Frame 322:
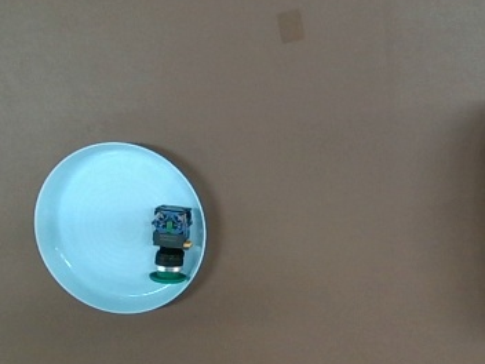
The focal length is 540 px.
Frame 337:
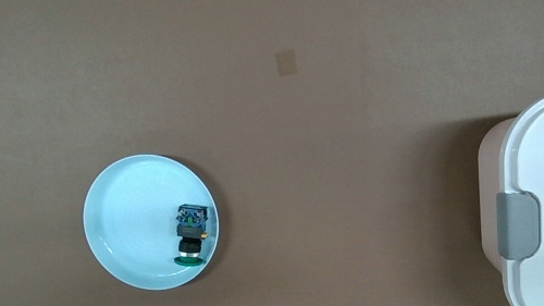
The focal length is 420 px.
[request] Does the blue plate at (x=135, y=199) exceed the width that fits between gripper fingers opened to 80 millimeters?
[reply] yes
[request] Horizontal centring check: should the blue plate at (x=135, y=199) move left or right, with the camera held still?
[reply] right
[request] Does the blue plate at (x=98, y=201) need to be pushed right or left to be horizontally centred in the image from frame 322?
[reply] right
